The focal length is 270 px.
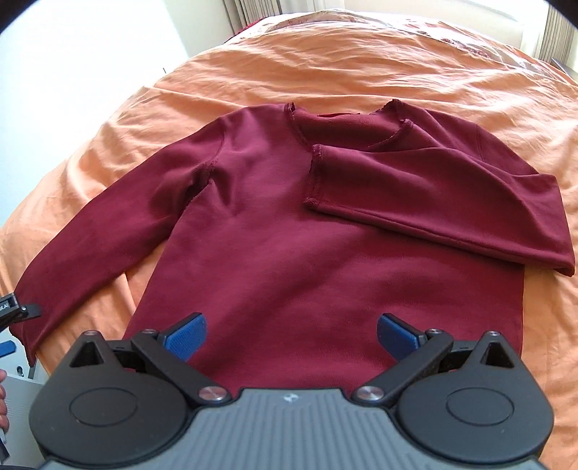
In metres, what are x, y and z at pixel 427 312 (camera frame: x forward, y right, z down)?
(0.205, 0.117, 0.050)

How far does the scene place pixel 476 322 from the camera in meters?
0.191

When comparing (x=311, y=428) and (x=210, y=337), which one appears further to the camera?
(x=210, y=337)

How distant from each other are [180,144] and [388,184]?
0.268 m

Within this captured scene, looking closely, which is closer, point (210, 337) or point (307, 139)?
point (210, 337)

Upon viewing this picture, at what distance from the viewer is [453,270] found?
21.4 centimetres

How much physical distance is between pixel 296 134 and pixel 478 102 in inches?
12.18

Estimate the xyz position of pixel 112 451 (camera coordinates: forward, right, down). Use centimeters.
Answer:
(3.2, -3.4, 3.8)

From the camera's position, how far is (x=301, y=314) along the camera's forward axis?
0.216 m

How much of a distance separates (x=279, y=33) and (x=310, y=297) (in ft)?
1.756

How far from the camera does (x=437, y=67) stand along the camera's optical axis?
1.163ft

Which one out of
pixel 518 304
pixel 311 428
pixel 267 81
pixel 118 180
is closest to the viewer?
pixel 311 428

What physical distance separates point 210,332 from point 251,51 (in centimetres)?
50.5

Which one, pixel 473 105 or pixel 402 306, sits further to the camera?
pixel 473 105

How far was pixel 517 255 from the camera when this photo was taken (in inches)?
7.51

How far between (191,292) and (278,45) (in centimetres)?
47.6

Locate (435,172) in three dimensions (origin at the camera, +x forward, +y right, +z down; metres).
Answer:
(0.244, 0.152, -0.085)

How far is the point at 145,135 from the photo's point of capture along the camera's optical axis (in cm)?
34.5

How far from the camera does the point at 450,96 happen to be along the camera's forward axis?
0.314m

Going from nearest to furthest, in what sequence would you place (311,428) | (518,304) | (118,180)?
(311,428), (518,304), (118,180)

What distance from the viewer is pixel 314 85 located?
367 millimetres

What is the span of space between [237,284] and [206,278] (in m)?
0.034

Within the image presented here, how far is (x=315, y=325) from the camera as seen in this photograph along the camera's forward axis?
211 millimetres
